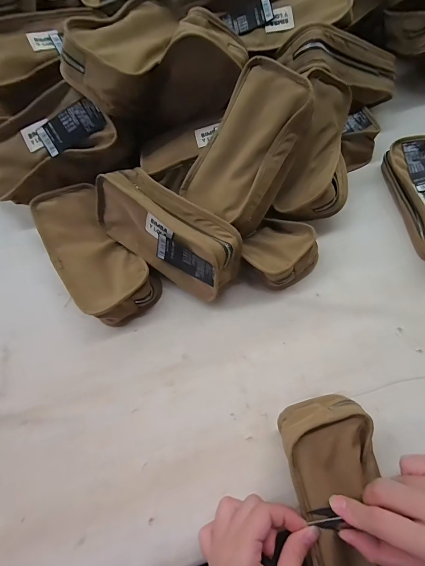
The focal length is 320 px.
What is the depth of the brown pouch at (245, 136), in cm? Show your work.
Opposite edges: (294, 71), (215, 214)
Physical size ≈ 19.1 cm
Apparent size = √((294 - 215)² + (214 - 71)²) = 163 px
Distance = focal length × physical size / apparent size = 320 × 19.1 / 163 = 37.5 cm
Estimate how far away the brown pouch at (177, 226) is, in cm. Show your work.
Opposite edges: (96, 187), (236, 274)
Physical size ≈ 19.6 cm
Apparent size = √((236 - 96)² + (274 - 187)²) = 165 px
Distance = focal length × physical size / apparent size = 320 × 19.6 / 165 = 38.0 cm
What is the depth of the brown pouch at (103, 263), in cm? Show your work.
Opposite edges: (47, 193), (134, 317)
Physical size ≈ 19.2 cm
Apparent size = √((134 - 47)² + (317 - 193)²) = 151 px
Distance = focal length × physical size / apparent size = 320 × 19.2 / 151 = 40.7 cm
